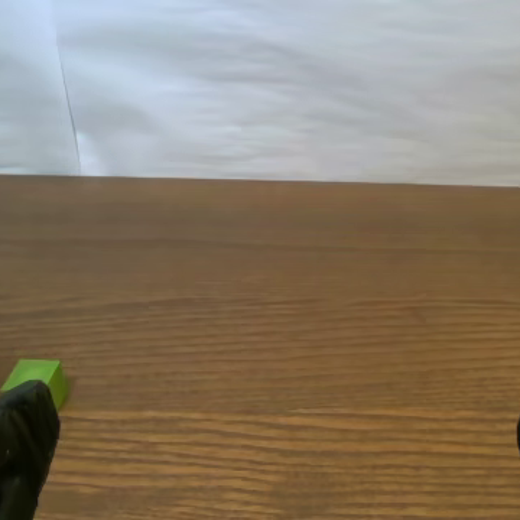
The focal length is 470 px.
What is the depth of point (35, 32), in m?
0.534
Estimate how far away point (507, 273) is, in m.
0.471
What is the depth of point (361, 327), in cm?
39.2
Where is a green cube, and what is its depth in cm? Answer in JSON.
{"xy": [32, 369], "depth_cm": 30.4}
